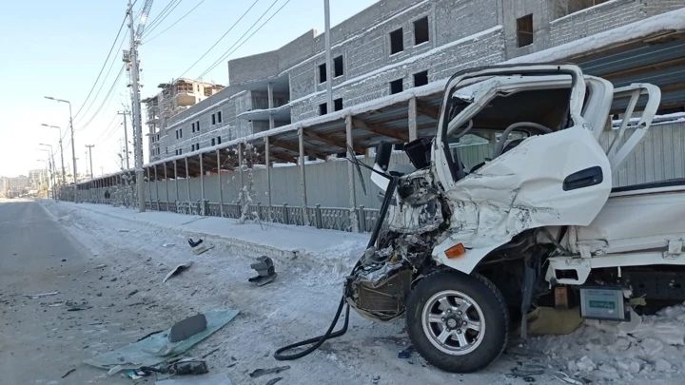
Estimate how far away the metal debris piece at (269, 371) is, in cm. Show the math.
Opposite edges: (248, 374), (290, 366)
Real size ≈ 40.3 cm
Size in the image = √((290 - 248)² + (374 - 366)²) = 43 px
Focal length ≈ 440 px
Depth = focal length × real size / size in the image = 440 × 40.3 / 43 = 412.4 cm
